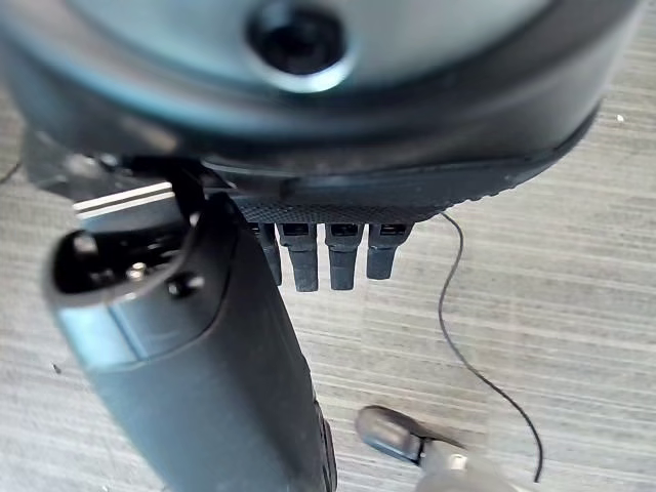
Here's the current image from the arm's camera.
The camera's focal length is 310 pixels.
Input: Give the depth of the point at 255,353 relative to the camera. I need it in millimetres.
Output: Somewhere near 63 millimetres.
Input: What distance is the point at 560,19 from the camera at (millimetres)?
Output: About 43 millimetres from the camera.
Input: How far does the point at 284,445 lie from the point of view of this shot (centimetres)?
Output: Roughly 7.0 centimetres.
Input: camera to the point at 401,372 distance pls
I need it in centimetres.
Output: Around 57.9 centimetres.
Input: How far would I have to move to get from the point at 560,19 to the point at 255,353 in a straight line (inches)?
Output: Approximately 2.9 inches.
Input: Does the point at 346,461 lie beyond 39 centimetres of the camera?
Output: Yes.
